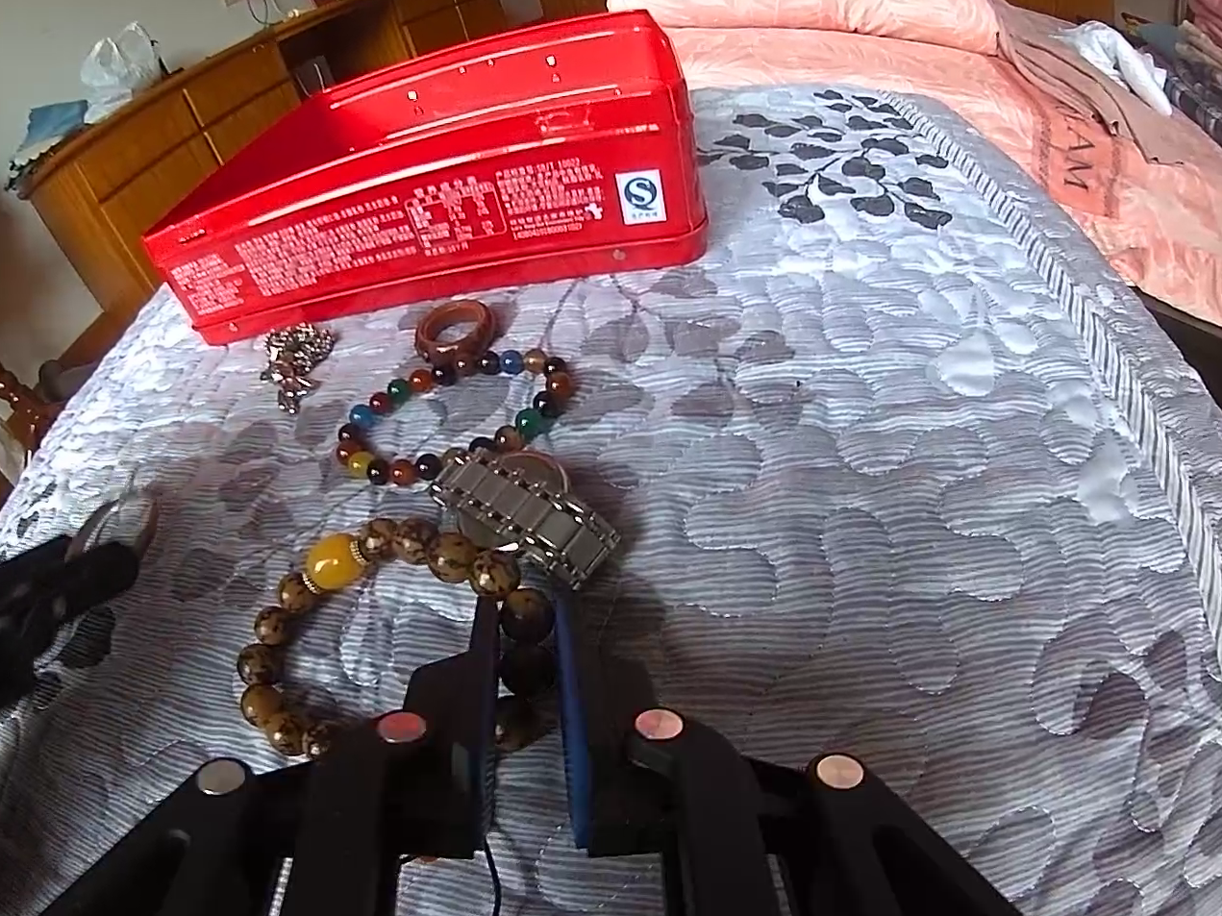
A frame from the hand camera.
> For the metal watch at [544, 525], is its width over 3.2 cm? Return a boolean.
False
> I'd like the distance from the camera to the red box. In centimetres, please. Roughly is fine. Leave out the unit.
18
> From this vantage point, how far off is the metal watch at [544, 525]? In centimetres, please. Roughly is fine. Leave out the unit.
13
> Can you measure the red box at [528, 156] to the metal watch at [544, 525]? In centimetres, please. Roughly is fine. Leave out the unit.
13
